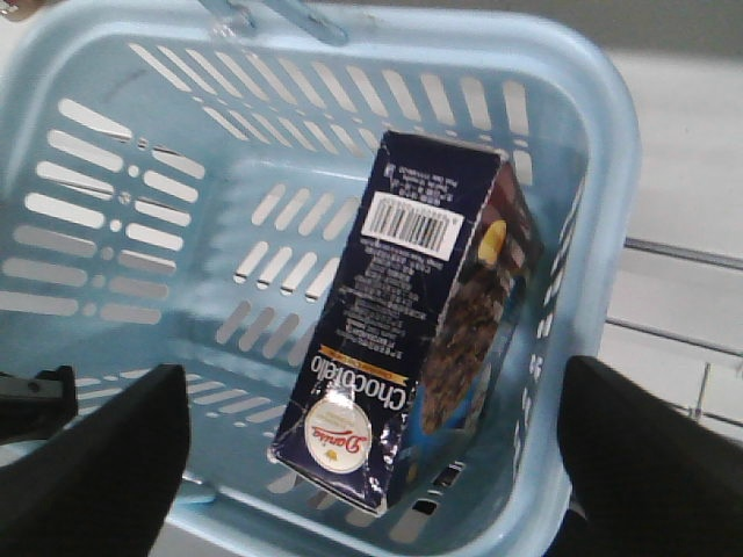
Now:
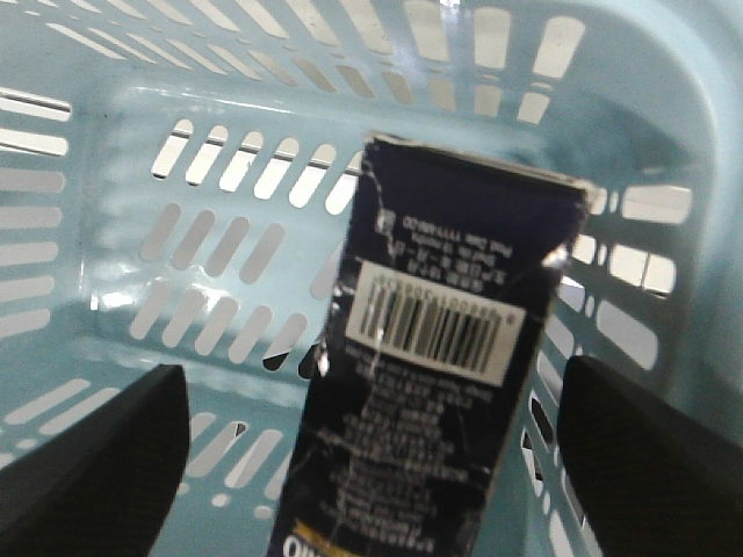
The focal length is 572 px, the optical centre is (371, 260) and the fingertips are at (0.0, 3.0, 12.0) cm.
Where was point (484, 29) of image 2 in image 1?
[470, 96]
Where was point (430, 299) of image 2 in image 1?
[410, 209]
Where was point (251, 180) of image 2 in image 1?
[321, 227]
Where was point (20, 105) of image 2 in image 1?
[174, 161]
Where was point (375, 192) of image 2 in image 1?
[386, 155]
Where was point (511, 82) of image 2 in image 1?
[500, 142]
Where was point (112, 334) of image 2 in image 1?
[201, 338]
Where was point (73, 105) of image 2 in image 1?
[207, 169]
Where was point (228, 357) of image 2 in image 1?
[287, 360]
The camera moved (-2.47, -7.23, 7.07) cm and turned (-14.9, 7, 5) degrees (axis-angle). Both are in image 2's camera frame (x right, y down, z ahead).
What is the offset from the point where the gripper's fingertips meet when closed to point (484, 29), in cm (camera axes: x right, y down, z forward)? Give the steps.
Match in image 1: (470, 96)
Lens distortion: small
Corrected for the turn = (470, 96) rotated by (14.9, -7, -5) degrees = (383, -85)
Parallax in y = -85 - 29 = -114 px
Pixels from centre = -85 - 260 = -345 px
Depth = (focal length * move down - pixels from centre * move ahead) / parallax = (572 * (-7.23) - (-345) * 7.07) / (-114) = (-4135.56 - (-2439.15)) / (-114) = -1696.41 / (-114) = 14.9 cm
Right of the camera = (x - centre x) * depth / focal length = (484 - 371) * 14.9 / 572 = 2.9 cm
Down from the camera = (y - centre y) * depth / focal length = (29 - 260) * 14.9 / 572 = -6.0 cm
Offset = (right, down, depth) - fingertips = (2.9, -6.0, 14.9) - (0.0, 3.0, 12.0) = (2.9, -9.0, 2.9) cm
Would the fingertips close on that exact spot? no
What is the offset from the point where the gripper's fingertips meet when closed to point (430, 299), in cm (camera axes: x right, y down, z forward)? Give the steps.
Match in image 1: (410, 209)
Lens distortion: small
Corrected for the turn = (410, 209) rotated by (14.9, -7, -5) degrees = (328, 52)
Parallax in y = 52 - 299 = -247 px
Pixels from centre = 52 - 260 = -208 px
Depth = (focal length * move down - pixels from centre * move ahead) / parallax = (572 * (-7.23) - (-208) * 7.07) / (-247) = (-4135.56 - (-1470.56)) / (-247) = -2665 / (-247) = 10.8 cm
Right of the camera = (x - centre x) * depth / focal length = (430 - 371) * 10.8 / 572 = 1.1 cm
Down from the camera = (y - centre y) * depth / focal length = (299 - 260) * 10.8 / 572 = 0.7 cm
Offset = (right, down, depth) - fingertips = (1.1, 0.7, 10.8) - (0.0, 3.0, 12.0) = (1.1, -2.3, -1.2) cm
Would the fingertips close on that exact spot? no
